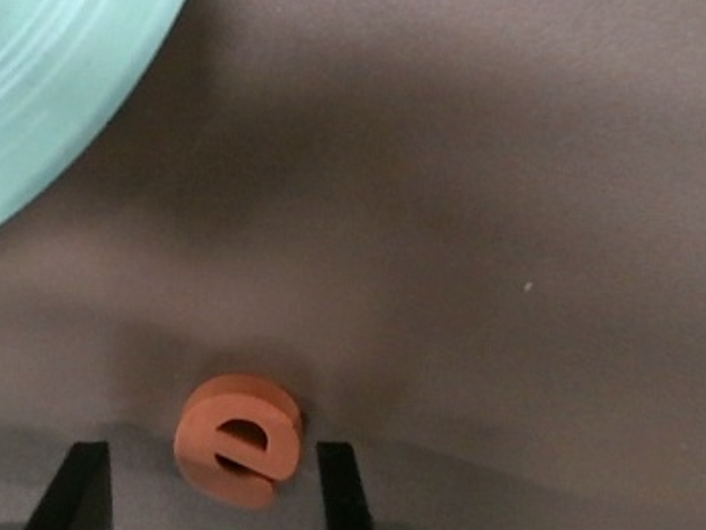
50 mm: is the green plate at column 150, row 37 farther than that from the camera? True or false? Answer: True
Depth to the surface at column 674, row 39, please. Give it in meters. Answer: 0.14
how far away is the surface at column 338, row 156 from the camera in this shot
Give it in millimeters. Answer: 145
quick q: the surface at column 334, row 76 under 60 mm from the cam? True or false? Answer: False
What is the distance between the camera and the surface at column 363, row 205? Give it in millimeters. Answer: 149
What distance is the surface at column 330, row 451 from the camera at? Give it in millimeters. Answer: 158
